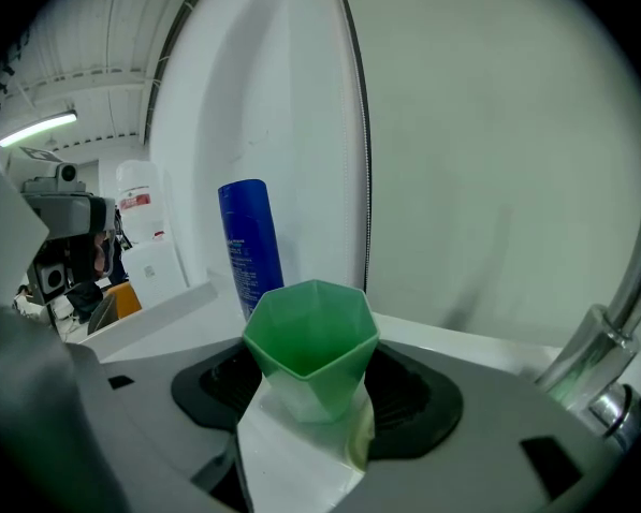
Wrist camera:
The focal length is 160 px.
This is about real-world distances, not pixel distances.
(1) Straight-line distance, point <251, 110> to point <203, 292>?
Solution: The distance is about 33.0 centimeters.
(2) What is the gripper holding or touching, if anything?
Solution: A green faceted cup
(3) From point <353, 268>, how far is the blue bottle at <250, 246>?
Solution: Straight line: 24.5 centimeters.
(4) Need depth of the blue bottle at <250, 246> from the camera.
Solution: About 11.5 centimeters from the camera.
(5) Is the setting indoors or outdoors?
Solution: It is indoors, in a room with a white ceiling and a lit strip light.
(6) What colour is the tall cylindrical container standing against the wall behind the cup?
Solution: The tall cylindrical container is blue.
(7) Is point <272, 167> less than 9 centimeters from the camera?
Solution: no
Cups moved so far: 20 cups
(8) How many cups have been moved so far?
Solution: 20 cups
